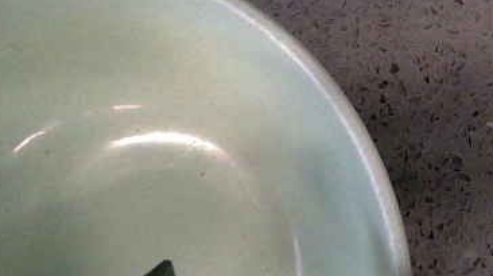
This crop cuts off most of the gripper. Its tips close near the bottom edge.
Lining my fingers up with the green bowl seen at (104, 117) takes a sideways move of 6.4 cm to the left.
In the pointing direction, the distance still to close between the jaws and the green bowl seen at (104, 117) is 4.6 cm.
